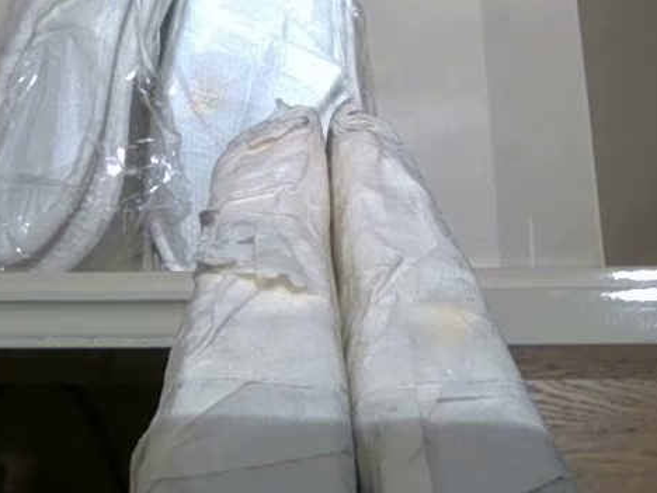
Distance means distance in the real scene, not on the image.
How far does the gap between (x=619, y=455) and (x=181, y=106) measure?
62.7cm

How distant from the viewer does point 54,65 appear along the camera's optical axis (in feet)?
1.32

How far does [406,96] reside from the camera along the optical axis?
530 millimetres

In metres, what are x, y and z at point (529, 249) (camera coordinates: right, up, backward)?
(0.112, -0.001, -0.518)

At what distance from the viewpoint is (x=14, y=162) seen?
1.263ft

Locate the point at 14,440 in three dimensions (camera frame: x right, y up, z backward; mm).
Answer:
(-306, -189, -874)

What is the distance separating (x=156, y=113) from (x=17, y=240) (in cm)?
10.9

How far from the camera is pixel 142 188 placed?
0.41 meters

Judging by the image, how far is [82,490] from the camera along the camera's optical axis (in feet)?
2.85

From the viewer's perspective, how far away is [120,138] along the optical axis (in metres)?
0.39

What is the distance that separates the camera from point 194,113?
0.46 m

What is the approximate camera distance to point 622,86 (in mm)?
481

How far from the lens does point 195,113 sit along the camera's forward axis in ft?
1.52

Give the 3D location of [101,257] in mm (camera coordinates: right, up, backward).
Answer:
(-98, -5, -388)
